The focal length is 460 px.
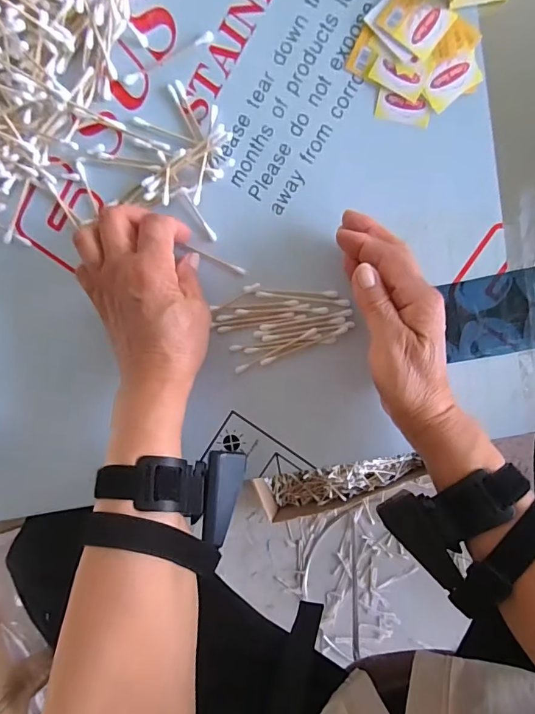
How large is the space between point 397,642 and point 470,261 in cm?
74.6

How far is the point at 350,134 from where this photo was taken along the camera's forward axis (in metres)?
0.37

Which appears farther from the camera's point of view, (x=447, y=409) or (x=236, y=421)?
(x=236, y=421)

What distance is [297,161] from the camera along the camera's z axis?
0.38m

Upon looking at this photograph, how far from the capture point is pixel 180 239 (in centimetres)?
37.3

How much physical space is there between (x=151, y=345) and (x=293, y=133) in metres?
0.19

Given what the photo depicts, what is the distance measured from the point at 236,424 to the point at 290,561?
560mm

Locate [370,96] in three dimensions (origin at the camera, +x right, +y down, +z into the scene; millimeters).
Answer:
(79, -183, 362)

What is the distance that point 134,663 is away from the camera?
9.50 inches

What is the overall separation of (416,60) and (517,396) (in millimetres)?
253

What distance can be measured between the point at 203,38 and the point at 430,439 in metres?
0.33

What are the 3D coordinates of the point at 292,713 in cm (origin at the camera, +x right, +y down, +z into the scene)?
(2.0, 27.6, 31.4)

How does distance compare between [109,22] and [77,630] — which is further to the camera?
[109,22]

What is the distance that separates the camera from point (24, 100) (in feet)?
1.25

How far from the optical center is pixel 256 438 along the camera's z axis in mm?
380

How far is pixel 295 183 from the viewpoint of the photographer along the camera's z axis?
1.231 ft

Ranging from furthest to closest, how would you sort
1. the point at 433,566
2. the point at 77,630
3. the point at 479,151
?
the point at 479,151 > the point at 433,566 > the point at 77,630

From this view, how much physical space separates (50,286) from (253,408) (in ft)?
0.77

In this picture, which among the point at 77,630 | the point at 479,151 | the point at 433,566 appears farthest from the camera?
the point at 479,151

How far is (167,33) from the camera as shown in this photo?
1.281 feet

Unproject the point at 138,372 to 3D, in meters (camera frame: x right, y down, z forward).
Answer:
(-0.085, 0.015, 0.324)

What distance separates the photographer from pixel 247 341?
0.38 metres
